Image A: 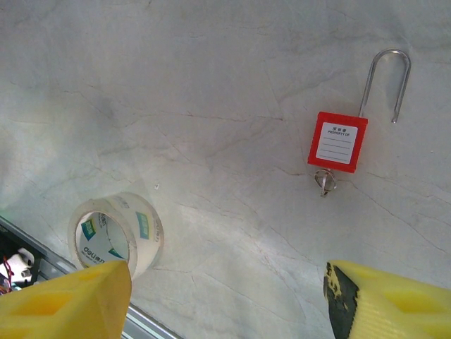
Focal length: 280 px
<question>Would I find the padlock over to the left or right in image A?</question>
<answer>right</answer>
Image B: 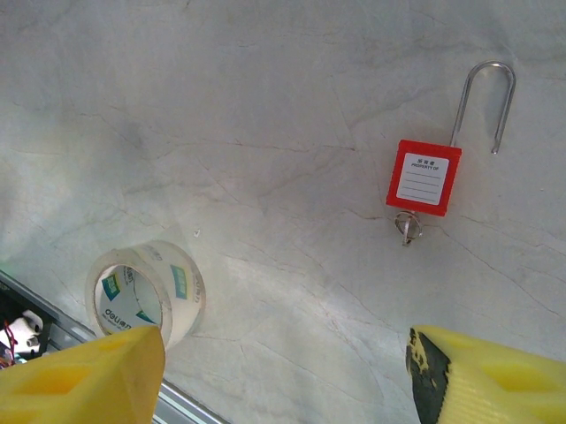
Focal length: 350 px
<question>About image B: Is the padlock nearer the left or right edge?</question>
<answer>right</answer>
